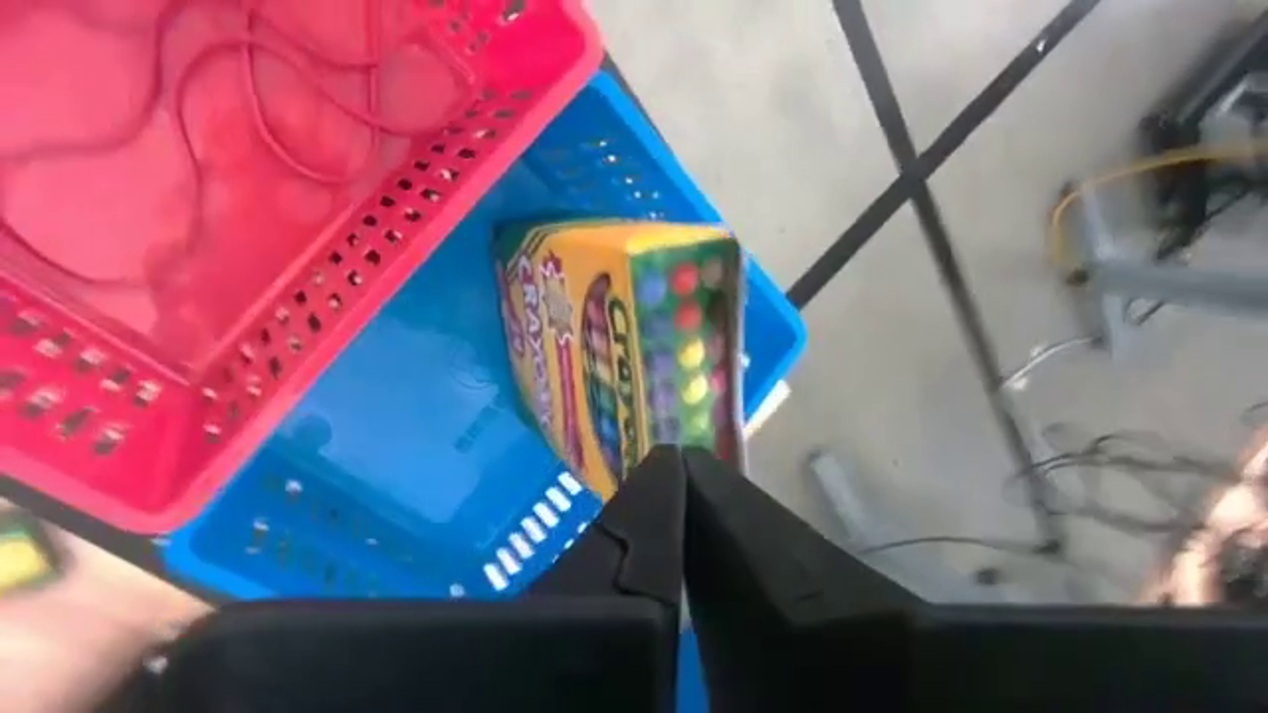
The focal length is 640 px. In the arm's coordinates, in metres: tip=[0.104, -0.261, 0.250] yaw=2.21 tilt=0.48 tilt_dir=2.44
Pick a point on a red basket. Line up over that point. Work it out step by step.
Red basket: at (236, 179)
Spot straight below the gripper: (639, 433)
Offset right in the picture: about -0.069 m
Offset up in the picture: about 0.049 m
Picture right, in the arm's axes = (cos(yaw), sin(yaw)) = (cos(2.21), sin(2.21)) = (-0.597, 0.803)
Picture up, in the arm's axes = (-sin(yaw), cos(yaw)) = (-0.803, -0.597)
Move = offset right * picture right + offset up * picture up = -0.069 * (-0.597, 0.803) + 0.049 * (-0.803, -0.597) = (0.002, -0.085) m
Goal = tip + move = (0.104, -0.261) + (0.002, -0.085) = (0.106, -0.346) m
Length of the move = sqrt(0.002^2 + (-0.085)^2) = 0.085 m
Already lined up (within 0.02 m)? 0.085 >= 0.02, so no
